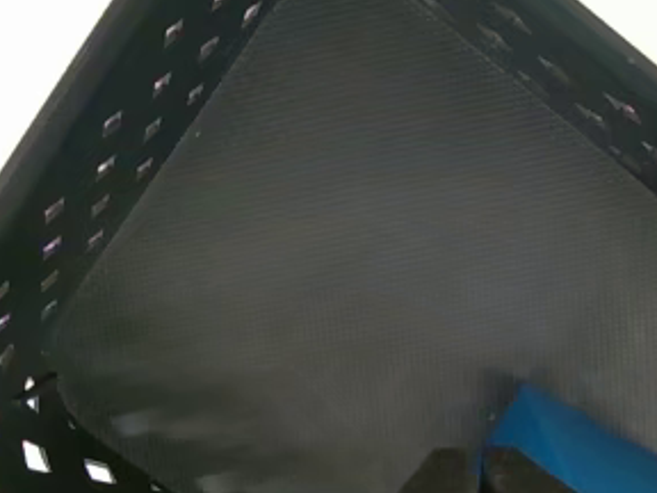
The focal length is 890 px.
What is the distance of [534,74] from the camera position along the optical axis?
0.577ft

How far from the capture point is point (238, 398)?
8.15 inches

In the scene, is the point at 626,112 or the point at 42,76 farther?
the point at 42,76

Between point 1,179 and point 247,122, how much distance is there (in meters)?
0.07

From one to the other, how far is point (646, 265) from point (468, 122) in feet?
0.17

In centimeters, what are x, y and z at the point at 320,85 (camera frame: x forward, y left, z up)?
(19.7, 0.1, 3.4)

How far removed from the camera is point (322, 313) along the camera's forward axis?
8.02 inches

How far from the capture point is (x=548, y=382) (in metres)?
0.20

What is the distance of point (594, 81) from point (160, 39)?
72mm

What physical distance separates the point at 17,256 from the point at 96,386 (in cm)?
5.8

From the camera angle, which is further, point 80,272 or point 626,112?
point 80,272

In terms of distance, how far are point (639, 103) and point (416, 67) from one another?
0.06 m

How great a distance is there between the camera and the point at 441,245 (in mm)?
200

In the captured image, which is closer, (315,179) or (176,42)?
(176,42)

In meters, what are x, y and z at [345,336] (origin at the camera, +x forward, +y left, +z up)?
(0.204, -0.004, -0.021)

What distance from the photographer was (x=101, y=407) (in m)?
0.21

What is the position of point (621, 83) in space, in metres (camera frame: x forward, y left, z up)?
(0.139, -0.046, 0.025)

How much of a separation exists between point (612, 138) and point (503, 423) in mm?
69

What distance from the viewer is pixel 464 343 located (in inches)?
7.97

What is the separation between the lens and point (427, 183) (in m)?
0.20

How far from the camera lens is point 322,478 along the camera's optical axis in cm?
20.9
